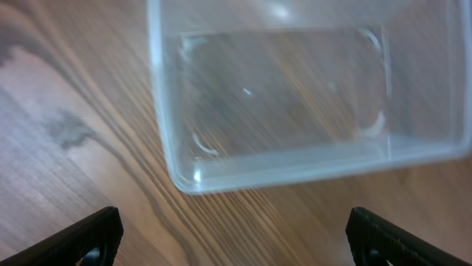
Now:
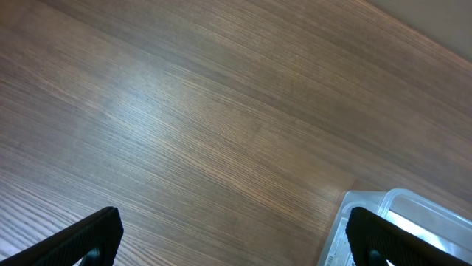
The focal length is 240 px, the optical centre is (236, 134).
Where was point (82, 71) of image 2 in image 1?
out of view
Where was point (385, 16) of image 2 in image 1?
out of view
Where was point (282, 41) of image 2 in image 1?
out of view
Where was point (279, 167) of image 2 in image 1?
[350, 100]
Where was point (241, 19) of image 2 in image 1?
out of view
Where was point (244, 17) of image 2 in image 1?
out of view
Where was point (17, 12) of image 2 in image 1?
out of view
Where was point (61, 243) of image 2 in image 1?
on the gripper
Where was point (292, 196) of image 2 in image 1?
[350, 133]
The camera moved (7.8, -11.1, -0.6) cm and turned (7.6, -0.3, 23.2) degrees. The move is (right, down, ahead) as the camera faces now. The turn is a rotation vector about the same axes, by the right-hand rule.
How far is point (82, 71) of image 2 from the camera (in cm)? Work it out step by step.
In image 1: out of view, so can't triangulate
Estimated depth ≈ 33.6 cm
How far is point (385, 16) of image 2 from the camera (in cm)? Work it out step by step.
In image 1: out of view, so can't triangulate
Estimated depth ≈ 40.9 cm
